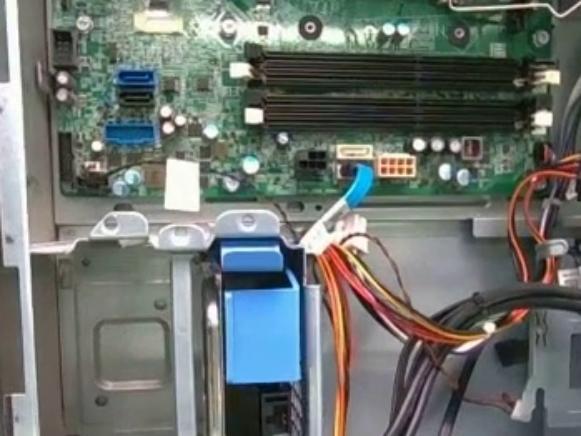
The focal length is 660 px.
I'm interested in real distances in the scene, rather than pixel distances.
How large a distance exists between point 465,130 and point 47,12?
20.6 cm

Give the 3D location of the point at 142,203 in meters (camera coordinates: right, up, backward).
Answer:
(-0.072, 0.006, -0.324)

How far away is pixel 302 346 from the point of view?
0.628 ft

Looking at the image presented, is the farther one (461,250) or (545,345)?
(461,250)

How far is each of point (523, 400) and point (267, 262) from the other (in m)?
0.183

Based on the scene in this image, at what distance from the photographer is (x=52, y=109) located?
311 millimetres

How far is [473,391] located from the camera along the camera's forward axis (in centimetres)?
35.4

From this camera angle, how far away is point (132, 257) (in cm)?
32.9

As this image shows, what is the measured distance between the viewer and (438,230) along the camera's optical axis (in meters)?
0.349

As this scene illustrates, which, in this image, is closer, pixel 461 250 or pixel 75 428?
pixel 75 428

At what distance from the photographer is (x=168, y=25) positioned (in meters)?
0.320

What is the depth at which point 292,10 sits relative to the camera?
1.079 feet

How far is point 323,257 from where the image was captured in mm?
292

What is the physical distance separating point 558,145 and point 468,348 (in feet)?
0.380

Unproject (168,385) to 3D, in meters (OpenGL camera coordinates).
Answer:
(-0.062, -0.086, -0.331)

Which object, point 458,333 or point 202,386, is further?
point 458,333

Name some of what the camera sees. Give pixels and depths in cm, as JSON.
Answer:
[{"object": "disk", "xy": [260, 328], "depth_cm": 18.2}, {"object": "green circuit board", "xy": [310, 34], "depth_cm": 32.9}]

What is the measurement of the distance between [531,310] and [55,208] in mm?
227
